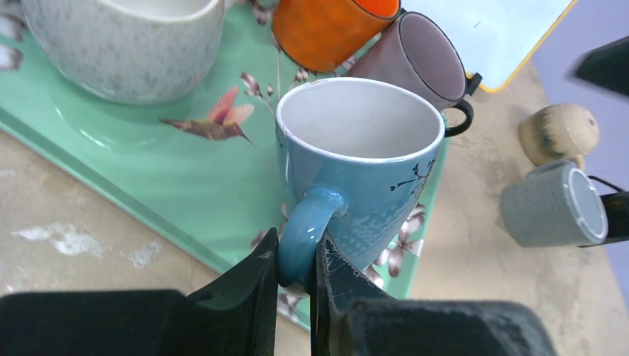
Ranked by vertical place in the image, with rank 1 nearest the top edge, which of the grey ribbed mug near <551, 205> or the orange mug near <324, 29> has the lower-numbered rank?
The orange mug.
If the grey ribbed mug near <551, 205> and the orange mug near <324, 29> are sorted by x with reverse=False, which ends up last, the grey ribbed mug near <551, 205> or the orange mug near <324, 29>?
The grey ribbed mug.
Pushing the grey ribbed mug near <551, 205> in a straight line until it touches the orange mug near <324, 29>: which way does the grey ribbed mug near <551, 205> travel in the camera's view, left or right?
Left.
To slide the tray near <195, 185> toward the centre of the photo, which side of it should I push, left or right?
Left.
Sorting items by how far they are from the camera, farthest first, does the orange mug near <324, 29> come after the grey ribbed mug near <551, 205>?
Yes.
